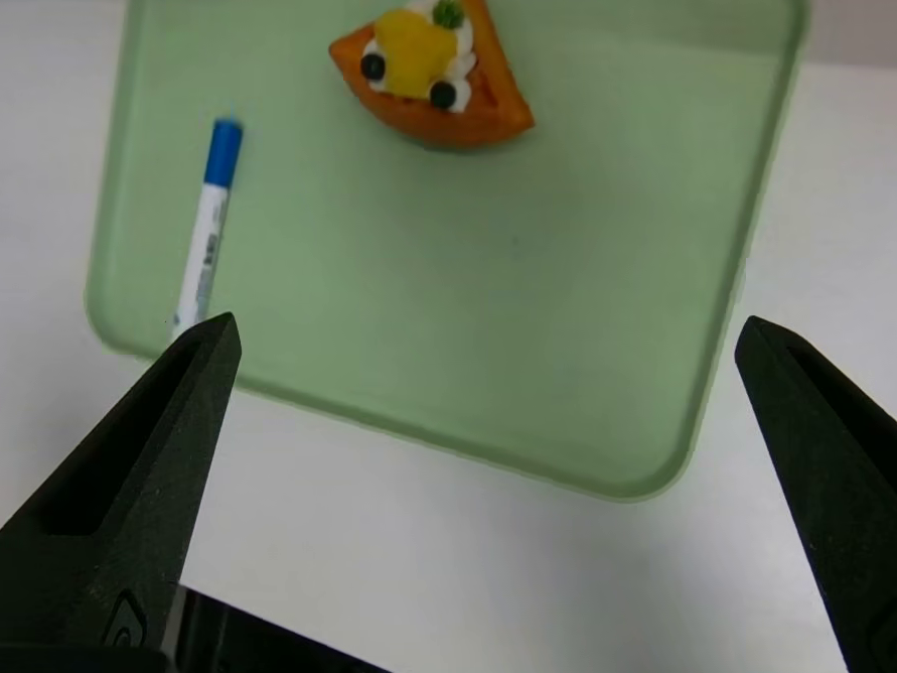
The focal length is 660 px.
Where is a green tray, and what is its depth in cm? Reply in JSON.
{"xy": [475, 295], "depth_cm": 35.7}
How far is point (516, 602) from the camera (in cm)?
36.0
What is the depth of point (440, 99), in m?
0.306
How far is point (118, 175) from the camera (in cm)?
42.5
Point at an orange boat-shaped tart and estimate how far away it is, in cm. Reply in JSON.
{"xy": [421, 63], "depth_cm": 30.5}
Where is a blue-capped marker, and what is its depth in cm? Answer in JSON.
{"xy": [225, 144], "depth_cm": 38.4}
